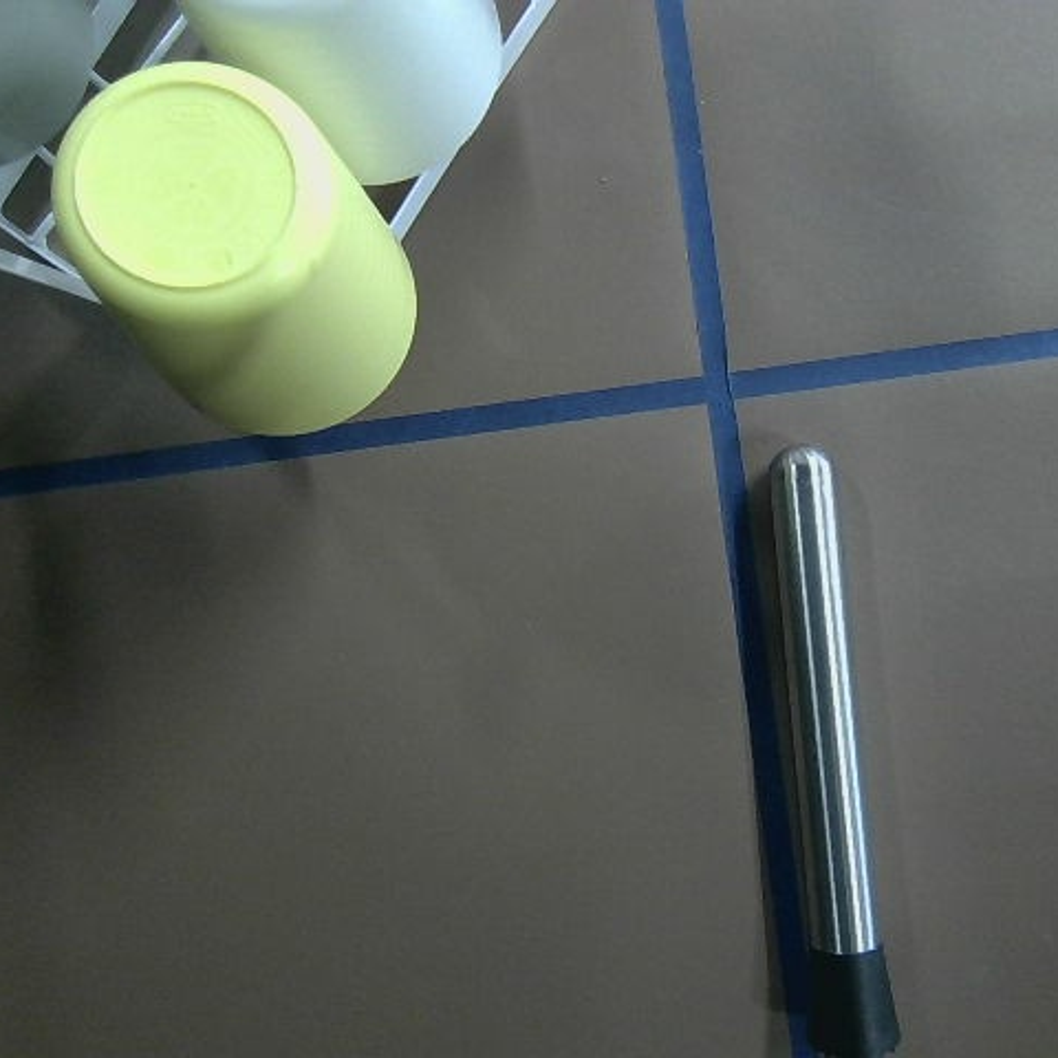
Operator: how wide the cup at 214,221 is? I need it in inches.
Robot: About 2.3 inches across.
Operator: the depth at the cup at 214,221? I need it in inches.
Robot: The camera is 8.3 inches from the cup at 214,221.
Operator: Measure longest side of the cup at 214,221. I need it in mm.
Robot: I'd say 96 millimeters.
